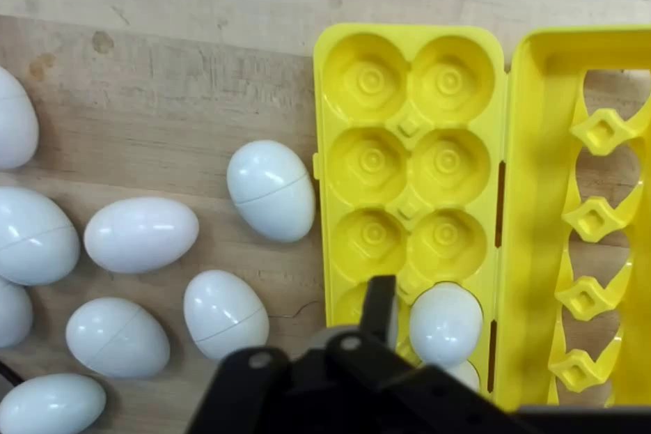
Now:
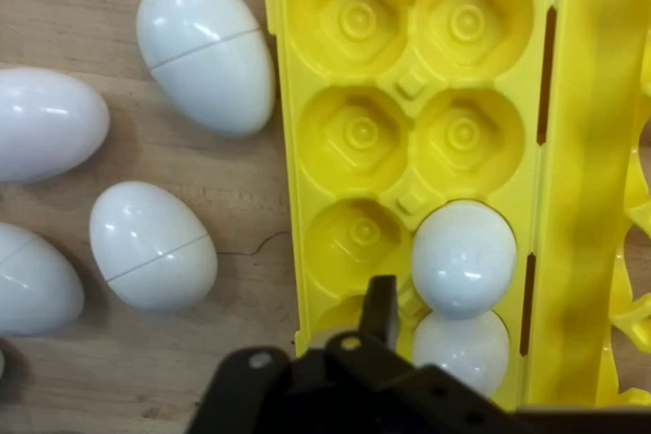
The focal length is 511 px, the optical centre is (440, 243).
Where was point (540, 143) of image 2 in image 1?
[497, 246]
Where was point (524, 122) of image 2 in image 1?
[486, 233]
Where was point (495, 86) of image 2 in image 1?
[465, 209]
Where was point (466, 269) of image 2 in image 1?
[447, 332]
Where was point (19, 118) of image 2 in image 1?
[141, 233]
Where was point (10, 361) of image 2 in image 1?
[108, 396]
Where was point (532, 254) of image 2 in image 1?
[494, 321]
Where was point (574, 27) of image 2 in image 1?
[520, 168]
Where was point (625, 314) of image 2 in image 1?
[558, 364]
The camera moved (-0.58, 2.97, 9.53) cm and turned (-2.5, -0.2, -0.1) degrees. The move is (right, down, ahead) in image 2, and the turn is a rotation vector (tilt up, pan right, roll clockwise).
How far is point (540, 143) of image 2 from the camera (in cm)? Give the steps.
In image 1: (497, 246)
Lens distortion: small
Without the rotation = (497, 246) rotated by (2.5, 0.2, 0.1) degrees = (499, 224)
Shift in y = 224 − 143 = 81 px
Pixels from centre = 224 − 243 = -19 px
Depth = (focal length × move down − pixels from centre × move ahead) / shift = (511 × 2.97 − (-19) × 9.53) / 81 = (1517.67 − (-181.07)) / 81 = 1698.74 / 81 = 21.0 cm
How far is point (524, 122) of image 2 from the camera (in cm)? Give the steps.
In image 1: (486, 233)
Lens distortion: small
Without the rotation = (486, 233) rotated by (2.5, 0.2, 0.1) degrees = (488, 211)
Shift in y = 211 − 122 = 89 px
Pixels from centre = 211 − 243 = -32 px
Depth = (focal length × move down − pixels from centre × move ahead) / shift = (511 × 2.97 − (-32) × 9.53) / 89 = (1517.67 − (-304.96)) / 89 = 1822.63 / 89 = 20.5 cm
